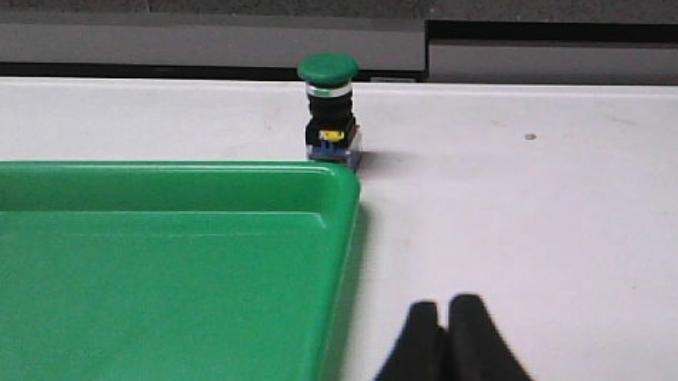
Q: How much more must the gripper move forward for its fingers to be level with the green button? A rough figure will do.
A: The green button is 33cm ahead.
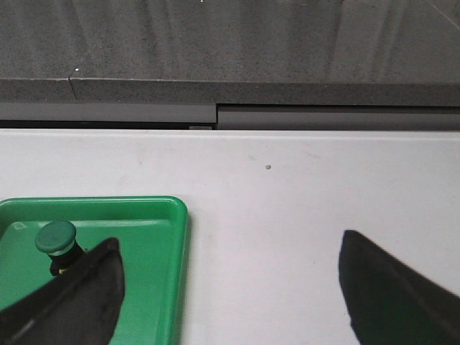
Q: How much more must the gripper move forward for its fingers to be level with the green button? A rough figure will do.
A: The green button is 20cm ahead.
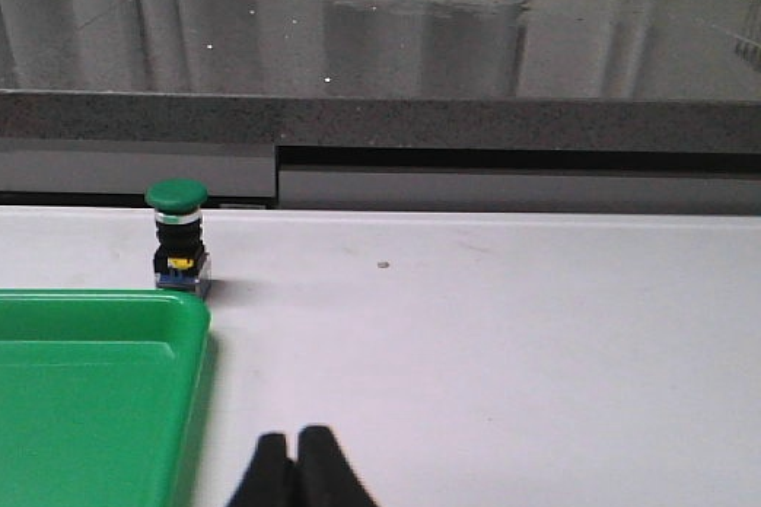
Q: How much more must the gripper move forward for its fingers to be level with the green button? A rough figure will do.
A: The green button is 33cm ahead.
